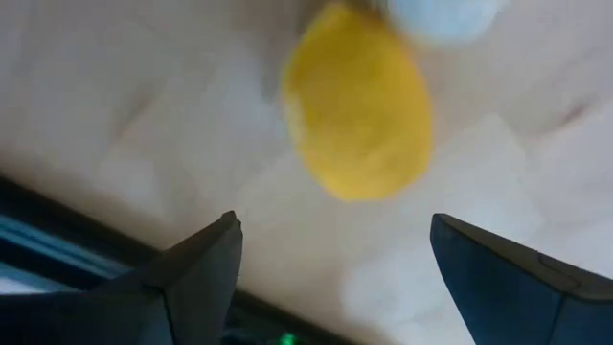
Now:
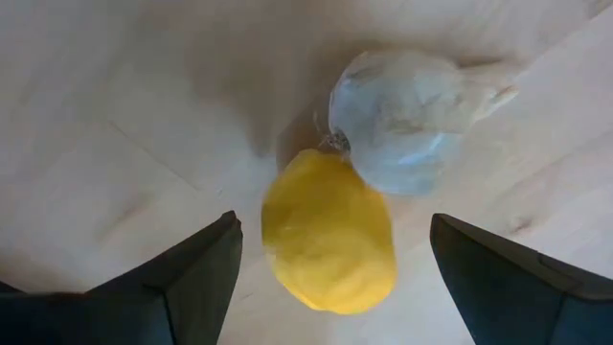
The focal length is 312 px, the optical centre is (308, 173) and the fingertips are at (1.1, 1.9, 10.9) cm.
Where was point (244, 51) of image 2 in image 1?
out of view
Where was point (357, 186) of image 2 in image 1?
[391, 40]
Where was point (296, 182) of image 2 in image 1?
[321, 42]
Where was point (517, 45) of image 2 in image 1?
out of view
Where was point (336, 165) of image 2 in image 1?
[367, 14]
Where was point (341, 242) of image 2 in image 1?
[374, 115]
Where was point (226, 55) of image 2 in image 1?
out of view
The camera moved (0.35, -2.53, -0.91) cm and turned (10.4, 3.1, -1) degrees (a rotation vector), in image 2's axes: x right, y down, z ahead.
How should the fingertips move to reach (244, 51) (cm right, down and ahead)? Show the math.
Match in image 1: out of view, so can't triangulate
Depth by eye ≈ 10.8 cm
Right of the camera = (x − centre x) × depth ÷ focal length = (244 − 308) × 10.8 ÷ 312 = -2.2 cm
Down from the camera = (y − centre y) × depth ÷ focal length = (51 − 173) × 10.8 ÷ 312 = -4.2 cm
Offset = (right, down, depth) − fingertips = (-2.2, -4.2, 10.8) − (1.1, 1.9, 10.9) = (-3.3, -6.1, -0.1) cm
Is that point where the fingertips would close? no
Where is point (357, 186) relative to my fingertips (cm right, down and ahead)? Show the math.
Match in image 1: (391, 40)
Lens distortion: small
Corrected for the turn = (391, 40) rotated by (-10.4, -3.1, 1) degrees = (371, 105)
Disparity in y = 105 − 186 = -81 px
Pixels from centre = 105 − 173 = -68 px
Depth = (focal length × move down − pixels from centre × move ahead) ÷ disparity = (312 × (-2.53) − (-68) × (-0.91)) ÷ (-81) = (-789.36 − 61.88) ÷ (-81) = -851.24 ÷ (-81) = 10.5 cm
Right of the camera = (x − centre x) × depth ÷ focal length = (357 − 308) × 10.5 ÷ 312 = 1.6 cm
Down from the camera = (y − centre y) × depth ÷ focal length = (186 − 173) × 10.5 ÷ 312 = 0.4 cm
Offset = (right, down, depth) − fingertips = (1.6, 0.4, 10.5) − (1.1, 1.9, 10.9) = (0.5, -1.5, -0.4) cm
Is that point where the fingertips would close? maybe
